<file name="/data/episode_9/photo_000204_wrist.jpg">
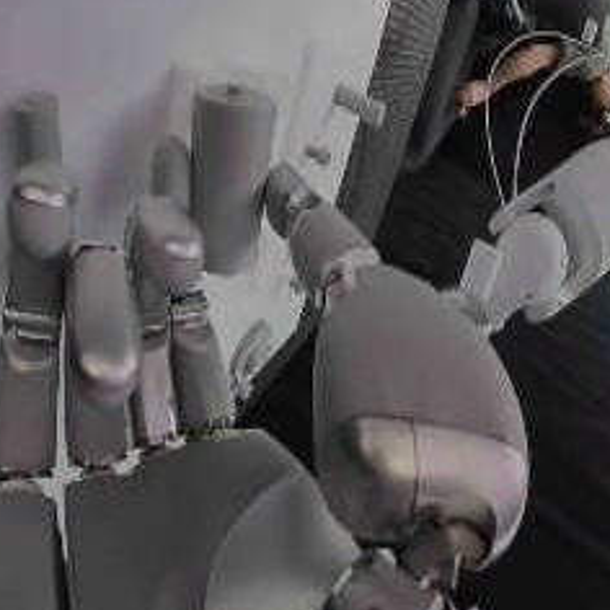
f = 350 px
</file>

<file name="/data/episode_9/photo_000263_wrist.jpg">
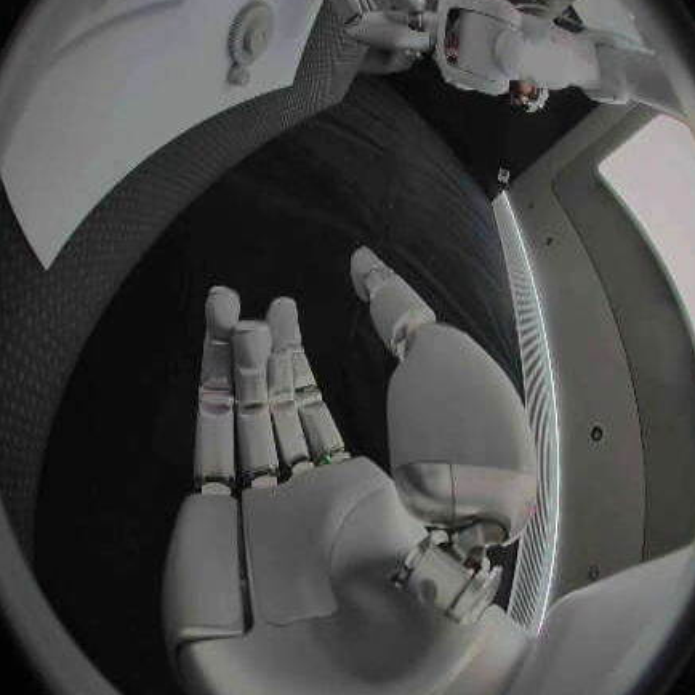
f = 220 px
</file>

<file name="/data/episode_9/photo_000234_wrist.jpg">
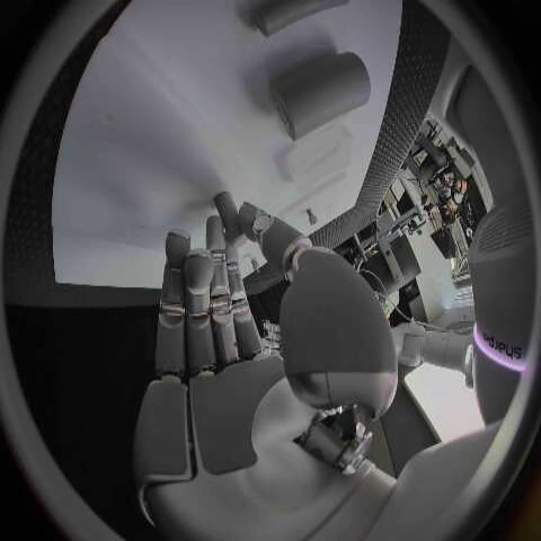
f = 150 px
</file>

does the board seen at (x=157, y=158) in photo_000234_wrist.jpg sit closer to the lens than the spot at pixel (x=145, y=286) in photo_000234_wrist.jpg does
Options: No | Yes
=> Yes
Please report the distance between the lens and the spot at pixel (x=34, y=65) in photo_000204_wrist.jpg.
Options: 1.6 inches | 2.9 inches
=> 2.9 inches
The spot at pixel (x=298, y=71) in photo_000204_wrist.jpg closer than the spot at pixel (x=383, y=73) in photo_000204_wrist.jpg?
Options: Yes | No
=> Yes
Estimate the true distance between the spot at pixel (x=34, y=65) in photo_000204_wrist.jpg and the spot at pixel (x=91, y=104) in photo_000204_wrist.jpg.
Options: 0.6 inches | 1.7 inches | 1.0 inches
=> 1.0 inches
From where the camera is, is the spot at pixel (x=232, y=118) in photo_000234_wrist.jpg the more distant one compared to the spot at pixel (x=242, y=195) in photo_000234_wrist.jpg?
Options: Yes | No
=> No
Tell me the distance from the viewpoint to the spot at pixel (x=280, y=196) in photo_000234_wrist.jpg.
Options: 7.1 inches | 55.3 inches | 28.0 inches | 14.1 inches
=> 7.1 inches
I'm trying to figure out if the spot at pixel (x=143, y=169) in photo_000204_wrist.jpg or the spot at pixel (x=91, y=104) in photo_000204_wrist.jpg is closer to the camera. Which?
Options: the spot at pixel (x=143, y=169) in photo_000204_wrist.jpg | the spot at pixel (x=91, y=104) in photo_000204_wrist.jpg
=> the spot at pixel (x=91, y=104) in photo_000204_wrist.jpg
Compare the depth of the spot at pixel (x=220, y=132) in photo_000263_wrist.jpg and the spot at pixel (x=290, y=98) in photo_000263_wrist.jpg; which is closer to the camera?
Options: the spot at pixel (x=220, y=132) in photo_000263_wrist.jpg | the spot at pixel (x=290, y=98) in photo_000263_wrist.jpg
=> the spot at pixel (x=220, y=132) in photo_000263_wrist.jpg
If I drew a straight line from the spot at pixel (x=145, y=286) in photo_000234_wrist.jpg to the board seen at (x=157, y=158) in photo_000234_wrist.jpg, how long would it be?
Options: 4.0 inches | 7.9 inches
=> 7.9 inches
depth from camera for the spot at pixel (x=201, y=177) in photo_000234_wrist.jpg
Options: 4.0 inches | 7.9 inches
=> 4.0 inches
